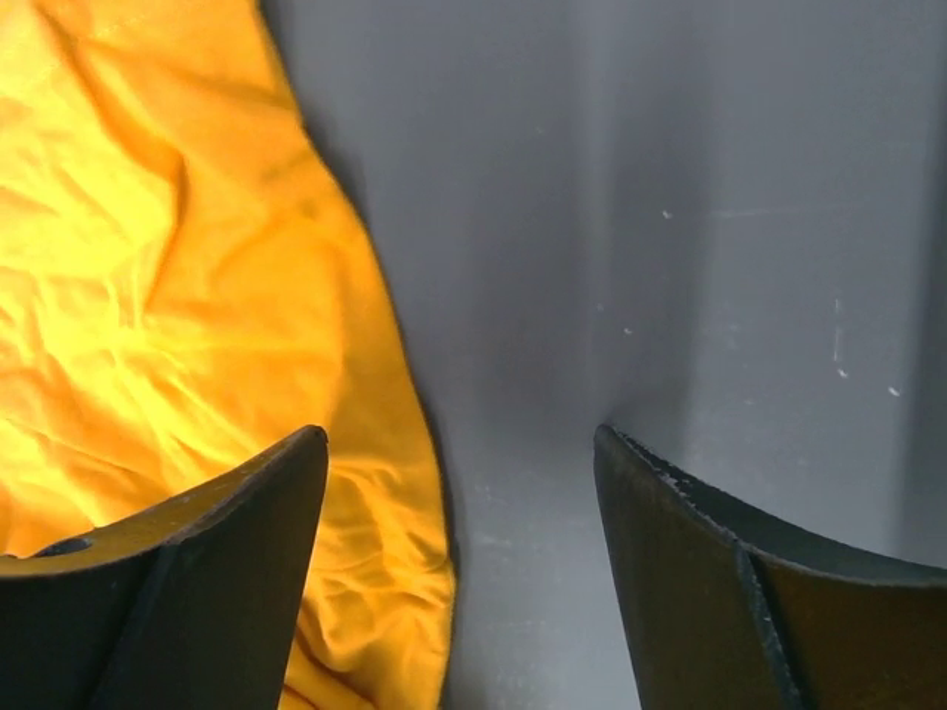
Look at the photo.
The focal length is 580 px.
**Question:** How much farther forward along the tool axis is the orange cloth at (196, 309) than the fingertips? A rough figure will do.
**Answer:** 0.03 m or so.

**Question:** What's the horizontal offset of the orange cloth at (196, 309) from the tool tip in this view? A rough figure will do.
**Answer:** About 0.07 m left, I think.

